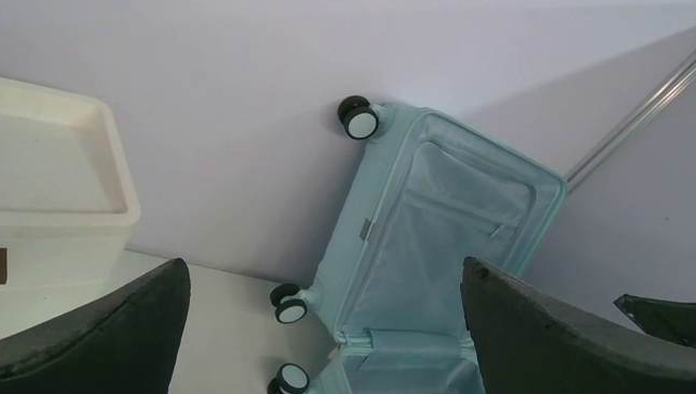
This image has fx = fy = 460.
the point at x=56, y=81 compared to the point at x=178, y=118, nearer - the point at x=56, y=81
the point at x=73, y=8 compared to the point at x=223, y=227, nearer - the point at x=73, y=8
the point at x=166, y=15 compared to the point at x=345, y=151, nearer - the point at x=166, y=15
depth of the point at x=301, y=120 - 73.6 cm
